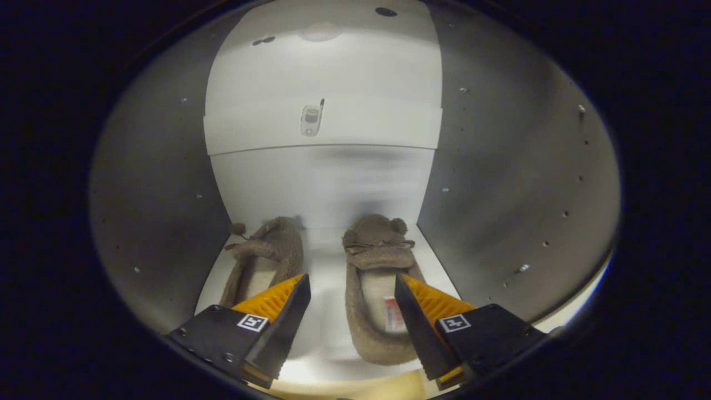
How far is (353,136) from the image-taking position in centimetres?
22.0

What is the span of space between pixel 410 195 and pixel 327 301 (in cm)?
20.9

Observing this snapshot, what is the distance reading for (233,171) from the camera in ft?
0.736

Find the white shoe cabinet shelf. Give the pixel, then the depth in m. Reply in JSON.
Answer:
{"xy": [328, 260], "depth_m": 0.230}

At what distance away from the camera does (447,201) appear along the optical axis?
21.0 cm

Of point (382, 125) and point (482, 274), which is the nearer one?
point (482, 274)

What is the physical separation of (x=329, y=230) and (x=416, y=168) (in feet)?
0.580

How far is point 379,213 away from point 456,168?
0.485 feet

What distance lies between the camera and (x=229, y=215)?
27.1 cm

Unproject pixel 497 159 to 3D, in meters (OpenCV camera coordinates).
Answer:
(0.121, -0.049, 0.121)

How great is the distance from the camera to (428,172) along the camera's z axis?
0.255m

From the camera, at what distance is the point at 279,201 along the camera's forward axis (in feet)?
0.866

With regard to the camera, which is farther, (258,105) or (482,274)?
(258,105)

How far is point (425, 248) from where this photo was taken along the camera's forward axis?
253 mm

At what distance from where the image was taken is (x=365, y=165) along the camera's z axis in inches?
9.66

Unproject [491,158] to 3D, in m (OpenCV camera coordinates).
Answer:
(0.120, -0.051, 0.129)

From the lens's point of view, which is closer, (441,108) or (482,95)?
(482,95)

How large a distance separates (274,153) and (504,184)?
0.268 meters
